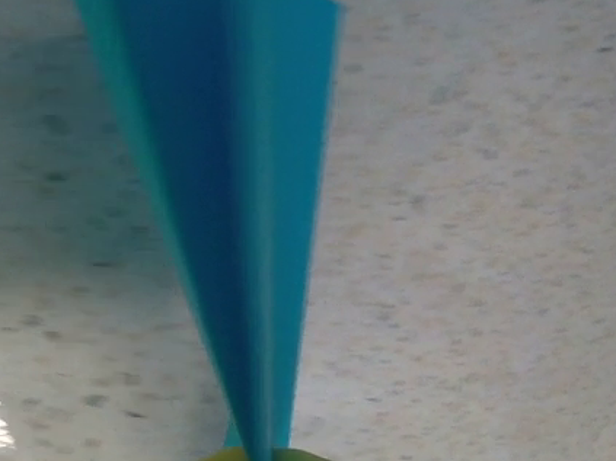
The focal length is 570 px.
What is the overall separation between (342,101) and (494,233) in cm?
8.7

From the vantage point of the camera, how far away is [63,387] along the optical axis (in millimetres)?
126

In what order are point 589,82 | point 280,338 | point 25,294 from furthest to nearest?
point 589,82 > point 280,338 > point 25,294

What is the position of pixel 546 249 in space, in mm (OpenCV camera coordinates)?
(94, 8, 234)

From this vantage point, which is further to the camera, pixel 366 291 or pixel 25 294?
pixel 366 291

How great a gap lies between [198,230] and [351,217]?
1.95 inches

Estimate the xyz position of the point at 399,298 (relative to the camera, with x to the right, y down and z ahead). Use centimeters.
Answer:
(3.0, 2.3, 18.9)

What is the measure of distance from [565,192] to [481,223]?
0.050m

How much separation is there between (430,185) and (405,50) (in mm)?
43

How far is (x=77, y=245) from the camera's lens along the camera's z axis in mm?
121

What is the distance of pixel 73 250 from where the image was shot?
120 mm

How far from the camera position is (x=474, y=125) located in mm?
189

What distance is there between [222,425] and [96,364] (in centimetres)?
4.4

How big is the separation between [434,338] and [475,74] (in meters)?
0.089

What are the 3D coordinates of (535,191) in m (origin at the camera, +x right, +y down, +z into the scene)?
(0.083, -0.014, 0.219)

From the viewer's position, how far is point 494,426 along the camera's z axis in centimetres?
24.7

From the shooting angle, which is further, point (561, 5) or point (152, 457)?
point (561, 5)

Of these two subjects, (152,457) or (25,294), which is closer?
(25,294)

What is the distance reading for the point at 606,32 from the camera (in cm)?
22.0

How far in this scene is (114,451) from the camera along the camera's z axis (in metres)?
0.138

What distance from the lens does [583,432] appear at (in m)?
0.303

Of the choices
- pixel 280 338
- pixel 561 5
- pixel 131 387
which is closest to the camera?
pixel 131 387

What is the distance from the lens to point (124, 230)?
0.414 feet
